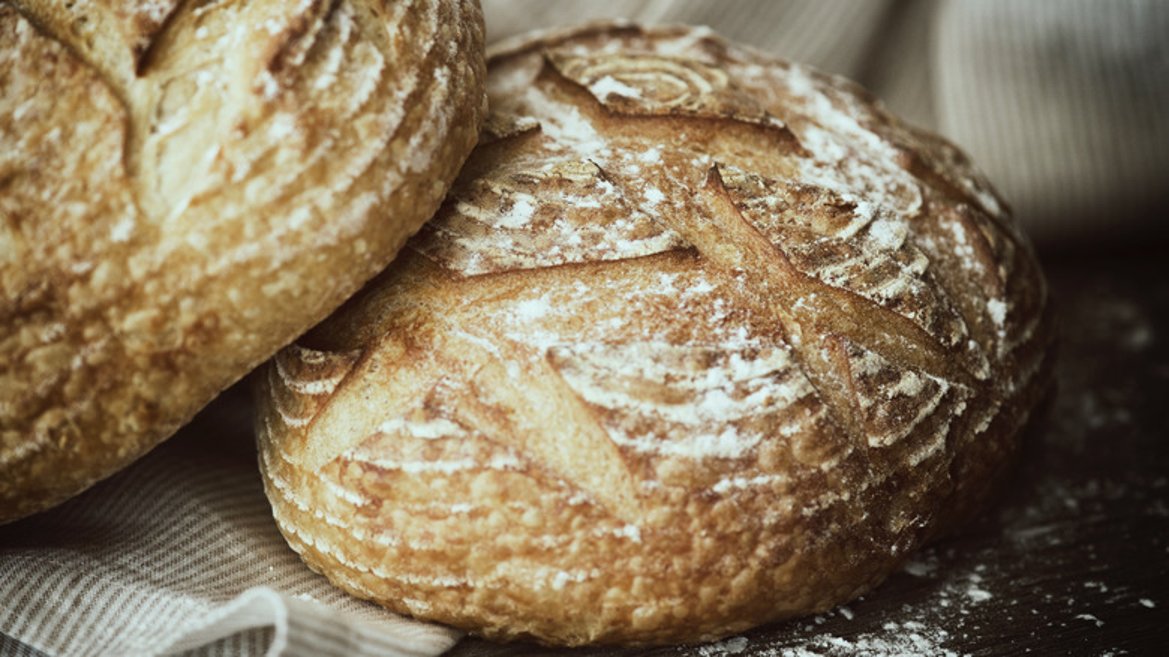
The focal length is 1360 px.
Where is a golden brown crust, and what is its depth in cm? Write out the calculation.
Pixel: (666, 356)
Opposite edges: (270, 488), (1019, 236)
Apparent size = sqrt((1019 - 270)^2 + (488 - 236)^2) = 790 px
Physical size: about 21.5 cm
Depth = focal length * physical size / apparent size = 1360 * 21.5 / 790 = 37.0 cm
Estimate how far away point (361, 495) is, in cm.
36.1
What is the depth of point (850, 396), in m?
0.370
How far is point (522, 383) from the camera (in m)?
0.357
